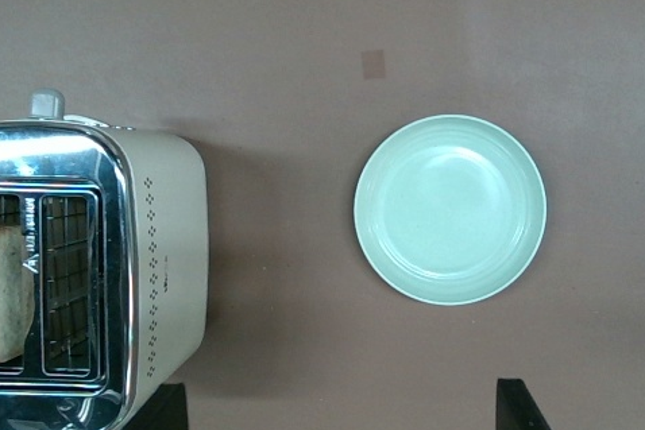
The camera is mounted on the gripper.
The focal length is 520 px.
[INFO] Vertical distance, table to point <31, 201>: 18.2 centimetres
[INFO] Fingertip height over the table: 40.4 centimetres
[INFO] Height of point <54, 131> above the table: 18.2 centimetres
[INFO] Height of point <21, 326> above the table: 17.6 centimetres
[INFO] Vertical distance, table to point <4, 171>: 18.3 centimetres
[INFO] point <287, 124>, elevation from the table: 0.0 centimetres
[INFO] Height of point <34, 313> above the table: 17.7 centimetres
